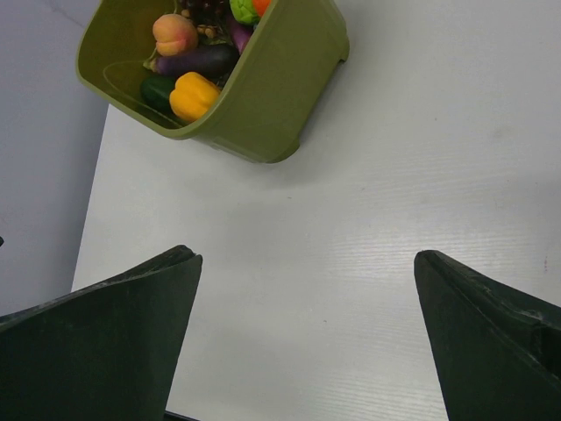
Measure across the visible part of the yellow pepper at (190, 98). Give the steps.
Physical span ≈ 6.8 cm
Opposite edges: (178, 116), (204, 78)
Apparent span = √((204 - 178)² + (116 - 78)²) = 46 px
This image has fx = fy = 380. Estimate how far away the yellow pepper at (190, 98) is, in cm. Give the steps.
Distance = focal length × physical span / apparent span = 380 × 6.8 / 46 = 56.2 cm
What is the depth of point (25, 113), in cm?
73.6
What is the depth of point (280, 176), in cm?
53.3
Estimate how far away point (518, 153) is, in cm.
38.2
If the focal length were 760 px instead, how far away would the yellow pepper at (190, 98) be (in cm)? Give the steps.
Distance = focal length × physical span / apparent span = 760 × 6.8 / 46 = 112.3 cm
